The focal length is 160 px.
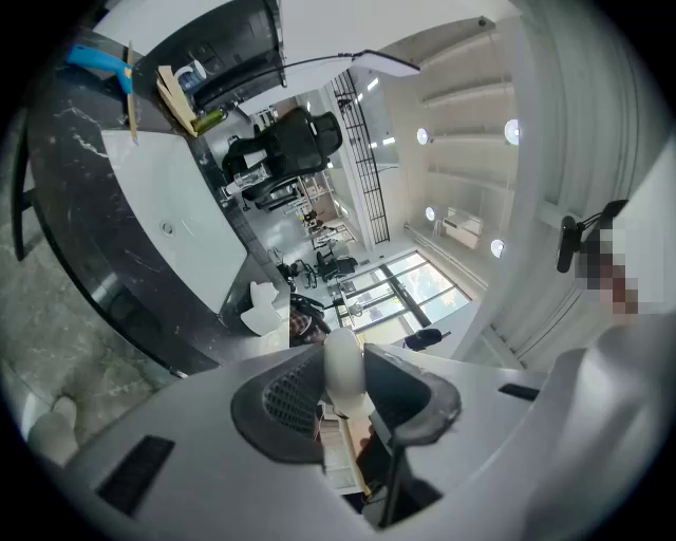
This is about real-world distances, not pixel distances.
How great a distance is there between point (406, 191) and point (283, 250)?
5.578 m

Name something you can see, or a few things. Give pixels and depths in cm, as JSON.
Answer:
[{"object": "soap dish", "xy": [259, 310], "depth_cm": 37.7}]

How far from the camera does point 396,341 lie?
4.011 m

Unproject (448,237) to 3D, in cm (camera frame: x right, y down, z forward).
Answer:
(405.1, -113.5, 527.1)

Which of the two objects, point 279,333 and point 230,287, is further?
point 279,333

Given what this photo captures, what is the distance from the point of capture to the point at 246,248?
20.17 inches

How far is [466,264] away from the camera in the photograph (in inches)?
166.36

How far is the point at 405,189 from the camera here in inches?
229.58

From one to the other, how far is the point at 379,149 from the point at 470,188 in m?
3.592

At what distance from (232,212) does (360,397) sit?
2.062 feet

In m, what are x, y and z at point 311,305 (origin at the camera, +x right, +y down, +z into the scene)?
(-0.200, 0.264, 1.068)

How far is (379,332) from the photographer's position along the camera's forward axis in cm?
451.4

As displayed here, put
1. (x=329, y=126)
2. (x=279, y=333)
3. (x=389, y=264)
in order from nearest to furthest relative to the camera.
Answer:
1. (x=279, y=333)
2. (x=329, y=126)
3. (x=389, y=264)

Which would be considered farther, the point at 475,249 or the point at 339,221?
the point at 339,221

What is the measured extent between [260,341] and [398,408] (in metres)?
0.431

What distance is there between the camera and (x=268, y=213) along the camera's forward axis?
103.94 inches

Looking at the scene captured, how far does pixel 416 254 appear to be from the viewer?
20.135 feet

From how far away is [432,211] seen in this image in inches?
199.92
